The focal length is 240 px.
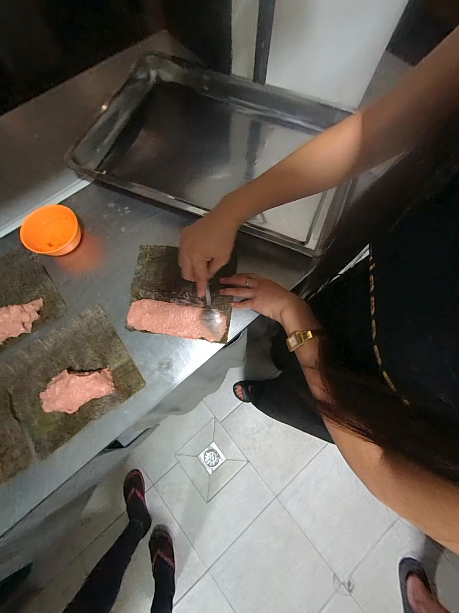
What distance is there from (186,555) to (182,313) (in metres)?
1.196

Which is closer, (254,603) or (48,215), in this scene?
(48,215)

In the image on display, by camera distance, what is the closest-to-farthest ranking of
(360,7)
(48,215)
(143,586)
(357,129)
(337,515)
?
(357,129) < (48,215) < (360,7) < (143,586) < (337,515)

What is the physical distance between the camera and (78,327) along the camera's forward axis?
1.475 feet

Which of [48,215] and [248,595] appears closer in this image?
[48,215]

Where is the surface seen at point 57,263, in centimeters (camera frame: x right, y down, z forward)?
(-35.5, -8.9, 48.7)

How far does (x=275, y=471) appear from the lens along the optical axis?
3.699 ft

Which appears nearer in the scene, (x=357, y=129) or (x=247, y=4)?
(x=357, y=129)

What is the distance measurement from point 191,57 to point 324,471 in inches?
63.20

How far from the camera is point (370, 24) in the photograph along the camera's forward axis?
0.790 metres

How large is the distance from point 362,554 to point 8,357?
5.024 ft

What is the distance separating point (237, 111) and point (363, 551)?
68.37 inches

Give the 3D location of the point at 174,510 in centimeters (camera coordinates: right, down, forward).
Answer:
(-24.9, 92.5, 107.5)

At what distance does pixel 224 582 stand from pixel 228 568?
0.050 meters

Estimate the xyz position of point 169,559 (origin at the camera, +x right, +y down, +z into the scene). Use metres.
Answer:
(-0.255, 1.066, 0.999)

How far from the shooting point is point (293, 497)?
110.4 centimetres

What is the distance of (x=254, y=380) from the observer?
1.210 meters

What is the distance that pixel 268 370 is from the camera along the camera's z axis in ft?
3.965

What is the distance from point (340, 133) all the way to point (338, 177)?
0.051 meters

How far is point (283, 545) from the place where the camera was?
3.459ft

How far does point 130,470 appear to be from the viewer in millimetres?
1097

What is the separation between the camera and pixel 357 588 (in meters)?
1.014

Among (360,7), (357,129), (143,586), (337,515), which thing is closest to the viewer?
(357,129)
